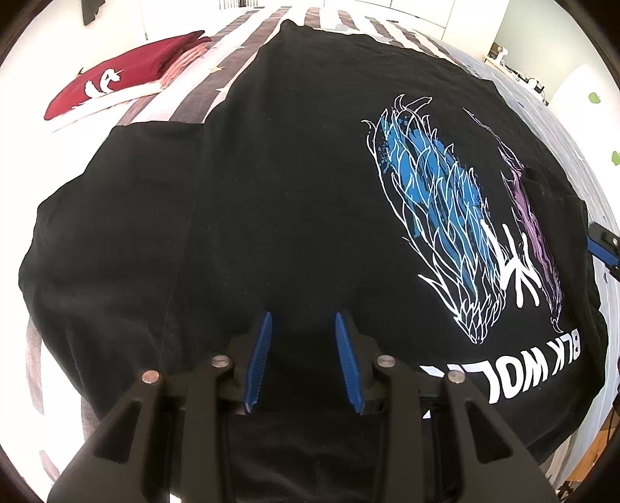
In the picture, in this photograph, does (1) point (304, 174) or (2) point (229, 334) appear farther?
(1) point (304, 174)

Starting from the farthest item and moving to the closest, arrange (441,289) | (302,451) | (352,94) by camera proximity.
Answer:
(352,94)
(441,289)
(302,451)

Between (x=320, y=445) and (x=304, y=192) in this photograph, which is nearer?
(x=320, y=445)

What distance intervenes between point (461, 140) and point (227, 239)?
20.9 cm

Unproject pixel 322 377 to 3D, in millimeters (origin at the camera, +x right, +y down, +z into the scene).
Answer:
(10, 64, 112)

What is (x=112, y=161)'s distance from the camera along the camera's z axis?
0.491 feet

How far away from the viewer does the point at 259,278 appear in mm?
126

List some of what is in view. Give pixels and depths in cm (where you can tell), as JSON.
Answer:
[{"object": "black T-shirt", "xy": [294, 185], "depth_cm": 14.4}, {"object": "striped bedspread", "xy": [186, 104]}, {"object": "folded dark red garment", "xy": [116, 77]}]

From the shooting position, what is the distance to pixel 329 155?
6.00 inches

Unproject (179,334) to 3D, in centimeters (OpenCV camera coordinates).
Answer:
(-6.9, 4.5, 11.4)

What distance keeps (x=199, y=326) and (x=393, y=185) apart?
14.5cm

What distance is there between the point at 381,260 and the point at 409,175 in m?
0.066

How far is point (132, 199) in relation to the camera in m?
0.139

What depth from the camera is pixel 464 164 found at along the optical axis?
0.152 metres

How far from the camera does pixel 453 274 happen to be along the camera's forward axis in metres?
0.128

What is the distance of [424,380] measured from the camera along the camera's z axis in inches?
2.52

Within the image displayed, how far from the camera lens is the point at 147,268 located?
0.124 metres

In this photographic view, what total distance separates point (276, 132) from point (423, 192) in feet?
0.368
